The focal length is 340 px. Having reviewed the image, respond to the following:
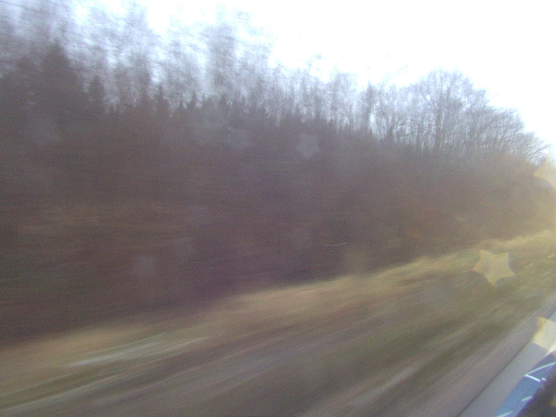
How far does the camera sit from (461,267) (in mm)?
9255

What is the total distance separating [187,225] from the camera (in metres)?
8.65

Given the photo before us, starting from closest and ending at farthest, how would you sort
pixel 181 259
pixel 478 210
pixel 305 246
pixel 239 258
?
1. pixel 181 259
2. pixel 239 258
3. pixel 305 246
4. pixel 478 210

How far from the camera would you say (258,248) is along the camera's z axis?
901cm

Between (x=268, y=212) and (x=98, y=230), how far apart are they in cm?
488

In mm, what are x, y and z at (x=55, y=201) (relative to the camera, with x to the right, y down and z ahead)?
(-5220, -149, 7814)

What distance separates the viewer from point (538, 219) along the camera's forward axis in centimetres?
3060

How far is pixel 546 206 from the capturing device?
3195 cm

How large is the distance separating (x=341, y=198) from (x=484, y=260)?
4.64 m

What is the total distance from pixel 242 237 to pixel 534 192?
104 ft

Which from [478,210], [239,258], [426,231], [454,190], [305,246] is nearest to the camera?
[239,258]

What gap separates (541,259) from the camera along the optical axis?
1032cm

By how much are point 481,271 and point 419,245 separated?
17.8 feet

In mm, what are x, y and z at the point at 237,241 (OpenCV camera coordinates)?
(-981, 757, 8234)

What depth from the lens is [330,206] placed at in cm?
1076

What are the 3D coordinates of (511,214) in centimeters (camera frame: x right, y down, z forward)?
(1635, 39, 2517)

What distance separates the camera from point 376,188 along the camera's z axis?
38.0 feet

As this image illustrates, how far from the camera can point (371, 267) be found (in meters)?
11.6

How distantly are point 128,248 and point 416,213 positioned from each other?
10.8 meters

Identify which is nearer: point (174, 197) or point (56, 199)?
point (174, 197)

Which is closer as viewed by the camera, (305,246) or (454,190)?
(305,246)

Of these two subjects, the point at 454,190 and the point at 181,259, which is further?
the point at 454,190

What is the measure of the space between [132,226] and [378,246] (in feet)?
29.5
